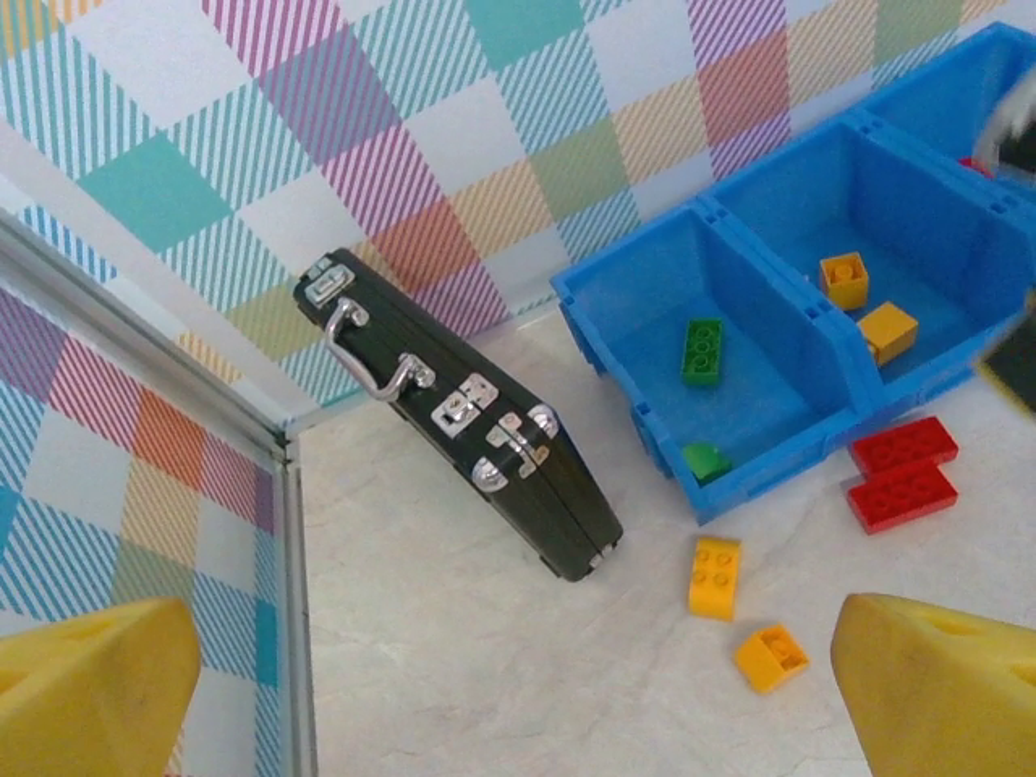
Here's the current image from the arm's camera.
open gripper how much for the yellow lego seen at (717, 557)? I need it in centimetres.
3.2 cm
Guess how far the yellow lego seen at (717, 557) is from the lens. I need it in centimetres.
48.6 cm
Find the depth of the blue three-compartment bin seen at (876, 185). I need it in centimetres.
55.5 cm
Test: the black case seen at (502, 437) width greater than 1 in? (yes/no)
yes
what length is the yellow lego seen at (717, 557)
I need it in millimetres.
58 mm
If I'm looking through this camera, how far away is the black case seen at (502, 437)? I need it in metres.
0.376 m
